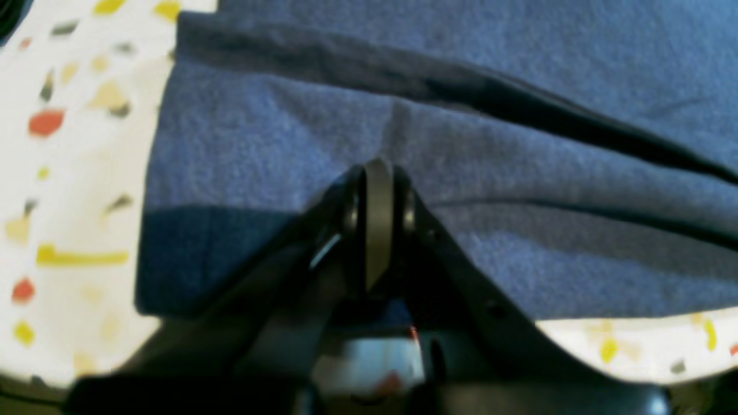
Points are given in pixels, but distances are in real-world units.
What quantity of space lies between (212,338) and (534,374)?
0.06m

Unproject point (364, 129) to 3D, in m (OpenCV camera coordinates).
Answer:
(-0.005, -0.033, 0.127)

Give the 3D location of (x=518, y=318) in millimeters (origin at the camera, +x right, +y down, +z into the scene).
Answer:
(28, 21, 61)

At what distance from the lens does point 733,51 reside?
0.567 feet

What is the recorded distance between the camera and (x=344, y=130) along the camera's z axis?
0.13 m

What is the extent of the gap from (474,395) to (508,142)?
0.367 ft

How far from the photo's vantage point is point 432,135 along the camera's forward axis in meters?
0.13

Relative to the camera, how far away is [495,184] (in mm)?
129

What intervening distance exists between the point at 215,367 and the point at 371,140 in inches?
3.81

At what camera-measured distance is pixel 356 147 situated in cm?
12.6

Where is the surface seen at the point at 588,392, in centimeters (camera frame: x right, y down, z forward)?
(2.7, 2.3, 3.9)

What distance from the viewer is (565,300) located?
0.12 metres

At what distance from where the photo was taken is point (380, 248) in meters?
0.10

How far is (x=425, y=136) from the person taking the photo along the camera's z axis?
0.13 m

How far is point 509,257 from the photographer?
12.6 centimetres

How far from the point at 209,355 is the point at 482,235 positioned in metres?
0.10
